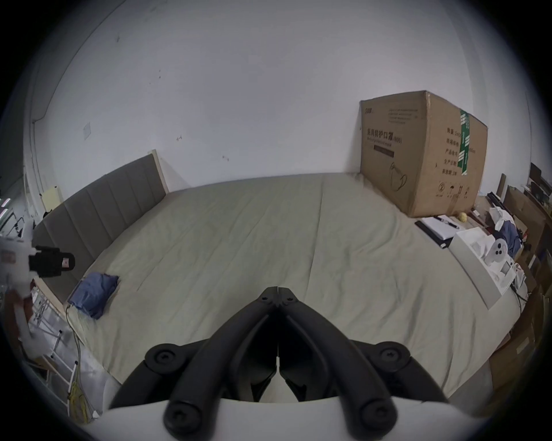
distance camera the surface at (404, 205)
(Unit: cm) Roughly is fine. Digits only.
54
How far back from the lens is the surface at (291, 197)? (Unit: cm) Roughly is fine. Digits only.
74
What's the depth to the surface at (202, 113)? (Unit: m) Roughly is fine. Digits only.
0.86
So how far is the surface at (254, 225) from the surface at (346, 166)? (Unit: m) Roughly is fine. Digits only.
0.81
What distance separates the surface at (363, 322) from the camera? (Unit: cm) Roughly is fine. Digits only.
25
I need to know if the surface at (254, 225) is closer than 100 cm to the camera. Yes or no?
yes
